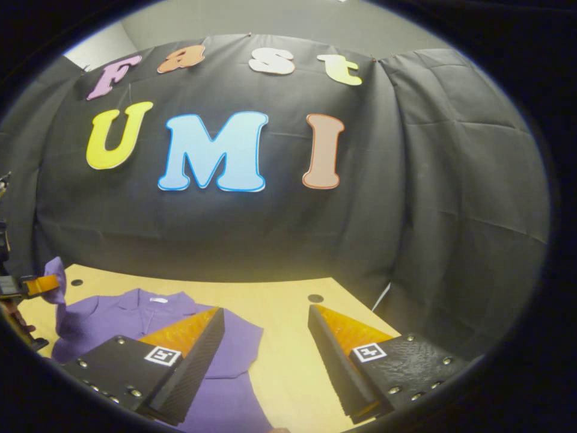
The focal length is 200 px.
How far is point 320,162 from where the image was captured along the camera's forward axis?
638 mm

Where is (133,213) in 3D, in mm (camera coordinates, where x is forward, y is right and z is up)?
(471, -491, 14)

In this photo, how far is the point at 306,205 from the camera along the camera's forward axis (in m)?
0.646

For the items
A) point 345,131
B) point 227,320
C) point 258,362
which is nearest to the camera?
point 258,362

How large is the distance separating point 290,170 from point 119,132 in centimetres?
65.5

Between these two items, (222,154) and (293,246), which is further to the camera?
(293,246)

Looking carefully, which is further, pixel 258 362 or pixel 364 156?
pixel 364 156

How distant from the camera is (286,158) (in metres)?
0.601

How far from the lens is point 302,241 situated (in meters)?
0.660

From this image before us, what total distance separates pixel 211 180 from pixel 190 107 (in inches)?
12.56

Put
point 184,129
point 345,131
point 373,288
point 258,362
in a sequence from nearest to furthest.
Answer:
1. point 258,362
2. point 184,129
3. point 345,131
4. point 373,288

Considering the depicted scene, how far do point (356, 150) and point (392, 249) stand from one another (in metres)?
0.476

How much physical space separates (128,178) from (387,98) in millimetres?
1156

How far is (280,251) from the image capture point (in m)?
0.638

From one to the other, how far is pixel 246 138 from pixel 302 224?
0.370 meters

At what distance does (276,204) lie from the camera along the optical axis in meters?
0.608

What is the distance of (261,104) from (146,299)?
2.562ft

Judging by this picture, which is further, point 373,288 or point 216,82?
point 373,288

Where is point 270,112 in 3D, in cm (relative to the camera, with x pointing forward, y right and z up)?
(57.1, -4.9, 40.6)

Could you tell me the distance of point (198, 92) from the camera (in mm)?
496

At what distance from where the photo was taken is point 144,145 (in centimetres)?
46.4

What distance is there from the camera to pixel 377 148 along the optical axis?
683 mm

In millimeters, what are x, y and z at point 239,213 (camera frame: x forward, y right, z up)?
(574, -149, 10)
